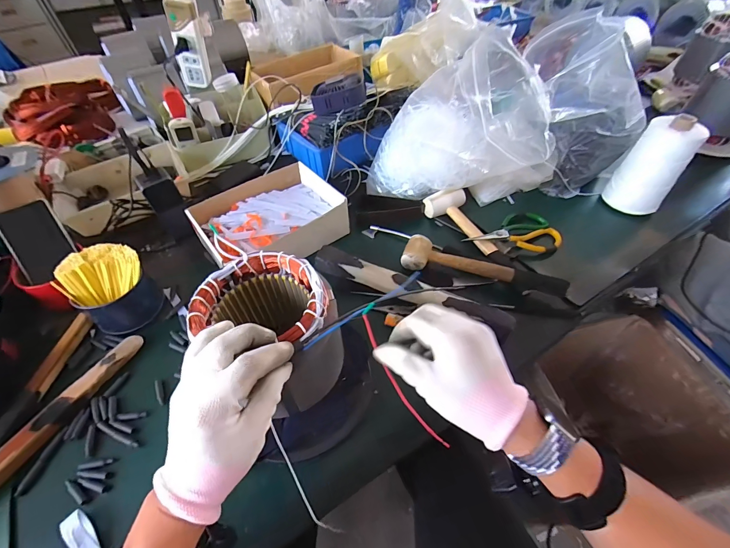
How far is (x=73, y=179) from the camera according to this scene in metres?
0.732

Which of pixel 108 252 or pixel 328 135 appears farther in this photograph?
pixel 328 135

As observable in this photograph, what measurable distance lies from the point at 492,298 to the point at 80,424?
617 mm

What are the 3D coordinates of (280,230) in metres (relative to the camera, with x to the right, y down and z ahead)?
(-0.154, -0.079, 0.606)

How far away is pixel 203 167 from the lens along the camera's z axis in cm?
79.2

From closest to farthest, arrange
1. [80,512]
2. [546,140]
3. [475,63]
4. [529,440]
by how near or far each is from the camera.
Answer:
[529,440]
[80,512]
[475,63]
[546,140]

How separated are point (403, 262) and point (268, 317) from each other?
0.799 feet

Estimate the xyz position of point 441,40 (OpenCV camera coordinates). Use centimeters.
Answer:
(20.7, -63.4, 90.2)

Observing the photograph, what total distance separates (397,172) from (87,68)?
138.9cm

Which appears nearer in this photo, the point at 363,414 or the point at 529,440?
the point at 529,440

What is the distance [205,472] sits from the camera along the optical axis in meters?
0.248

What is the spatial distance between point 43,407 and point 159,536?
33.6cm

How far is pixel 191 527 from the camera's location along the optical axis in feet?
0.840

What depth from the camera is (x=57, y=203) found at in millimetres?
668

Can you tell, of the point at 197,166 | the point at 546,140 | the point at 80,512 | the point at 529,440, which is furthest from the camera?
the point at 197,166

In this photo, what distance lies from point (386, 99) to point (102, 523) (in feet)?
2.808

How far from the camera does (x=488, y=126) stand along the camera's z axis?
0.474 metres

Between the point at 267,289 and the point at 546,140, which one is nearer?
the point at 267,289

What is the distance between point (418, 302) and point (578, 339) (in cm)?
74.3

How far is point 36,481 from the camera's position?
1.289ft

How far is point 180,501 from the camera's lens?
0.813ft

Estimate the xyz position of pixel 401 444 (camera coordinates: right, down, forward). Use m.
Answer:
(0.046, 0.216, 0.422)

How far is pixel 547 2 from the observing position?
160.5 cm
